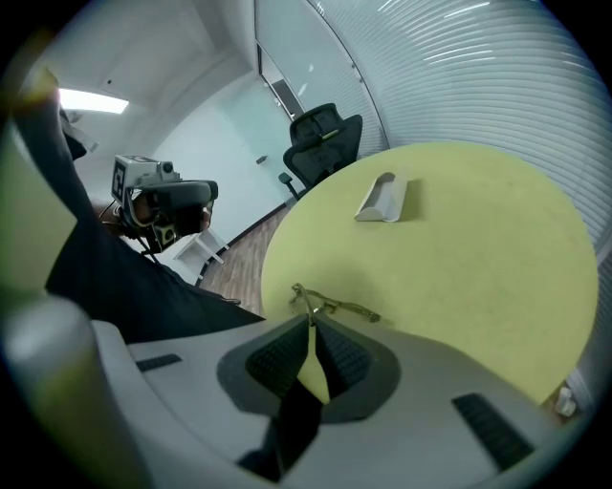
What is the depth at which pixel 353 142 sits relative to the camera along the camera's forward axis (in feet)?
2.431

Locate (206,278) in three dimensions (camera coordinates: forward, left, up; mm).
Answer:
(2426, 2017, -736)

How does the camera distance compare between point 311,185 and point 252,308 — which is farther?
point 252,308

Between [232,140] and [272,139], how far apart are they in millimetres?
678

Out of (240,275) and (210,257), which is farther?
(210,257)

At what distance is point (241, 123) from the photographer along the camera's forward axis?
74.28 inches

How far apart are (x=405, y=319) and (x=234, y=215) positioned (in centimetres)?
295.5

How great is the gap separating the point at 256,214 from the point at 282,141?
1.420 metres

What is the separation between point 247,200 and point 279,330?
9.235 ft

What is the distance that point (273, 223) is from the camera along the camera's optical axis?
257.8 centimetres

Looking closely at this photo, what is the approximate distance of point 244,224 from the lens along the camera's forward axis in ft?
8.930

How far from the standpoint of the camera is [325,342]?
8.7cm

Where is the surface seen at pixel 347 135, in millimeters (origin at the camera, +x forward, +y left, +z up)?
(670, -211, 581)

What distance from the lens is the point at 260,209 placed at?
266.7 cm

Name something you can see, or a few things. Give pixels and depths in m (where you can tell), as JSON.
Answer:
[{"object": "glasses", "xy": [329, 304]}, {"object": "tray", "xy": [382, 199], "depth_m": 0.299}]

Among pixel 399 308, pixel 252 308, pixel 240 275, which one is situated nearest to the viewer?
pixel 399 308

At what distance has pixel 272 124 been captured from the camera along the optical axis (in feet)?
6.588

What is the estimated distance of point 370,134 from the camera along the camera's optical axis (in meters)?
0.769
